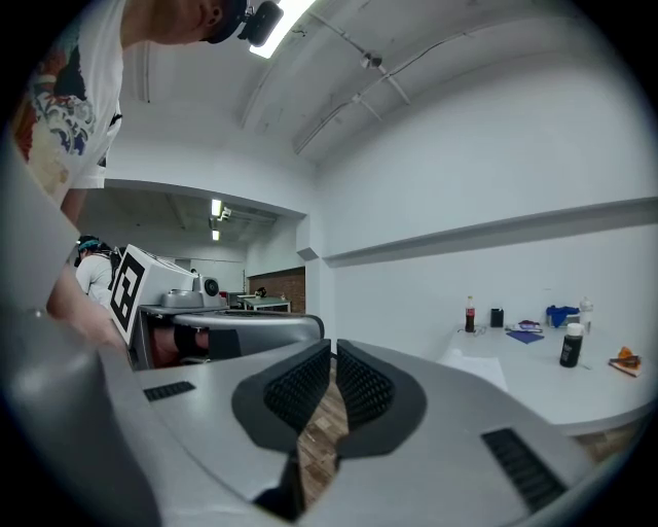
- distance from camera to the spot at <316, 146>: 2.04 metres
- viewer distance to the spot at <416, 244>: 1.34 metres
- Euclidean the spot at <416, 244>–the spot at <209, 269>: 6.48 metres
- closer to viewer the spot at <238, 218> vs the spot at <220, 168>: the spot at <220, 168>
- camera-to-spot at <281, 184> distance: 1.98 metres
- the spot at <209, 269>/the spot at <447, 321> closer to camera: the spot at <447, 321>
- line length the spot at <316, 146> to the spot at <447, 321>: 2.75 metres
